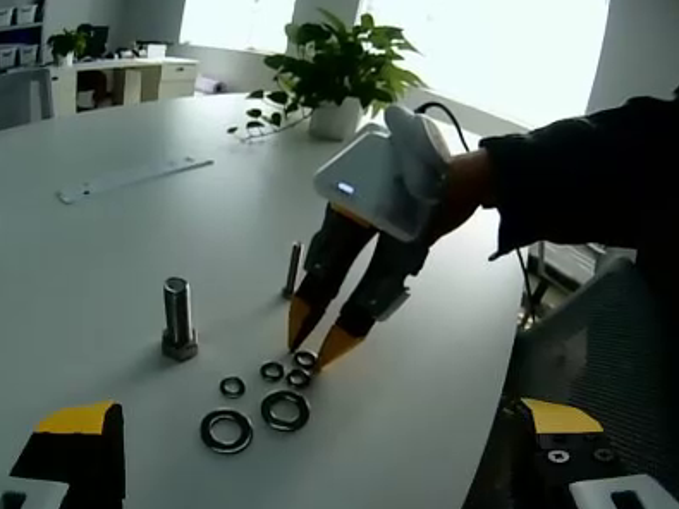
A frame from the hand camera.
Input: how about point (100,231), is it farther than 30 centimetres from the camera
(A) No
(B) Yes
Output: B
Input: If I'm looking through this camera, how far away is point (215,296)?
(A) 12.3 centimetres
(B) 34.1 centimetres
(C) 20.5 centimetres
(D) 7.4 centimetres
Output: B
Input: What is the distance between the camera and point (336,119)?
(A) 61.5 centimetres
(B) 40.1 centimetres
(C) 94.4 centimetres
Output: C
